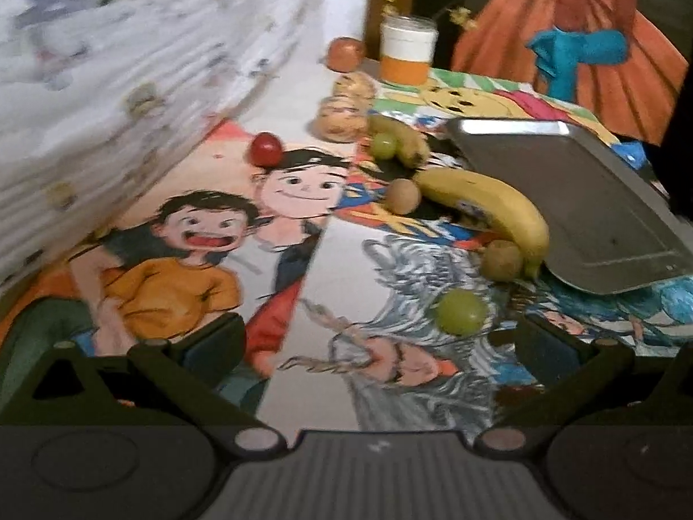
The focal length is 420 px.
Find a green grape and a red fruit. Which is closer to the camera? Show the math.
Green grape: pixel (459, 313), depth: about 21.8 cm
Red fruit: pixel (266, 149), depth: about 35.1 cm
Compare the depths: 21.8 < 35.1
Answer: green grape
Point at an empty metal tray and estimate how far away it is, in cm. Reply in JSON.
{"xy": [593, 213], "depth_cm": 36.4}
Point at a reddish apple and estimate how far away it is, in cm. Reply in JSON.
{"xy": [345, 54], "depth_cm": 64.6}
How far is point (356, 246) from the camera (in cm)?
27.1
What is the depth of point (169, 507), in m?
0.037
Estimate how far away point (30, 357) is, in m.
0.145
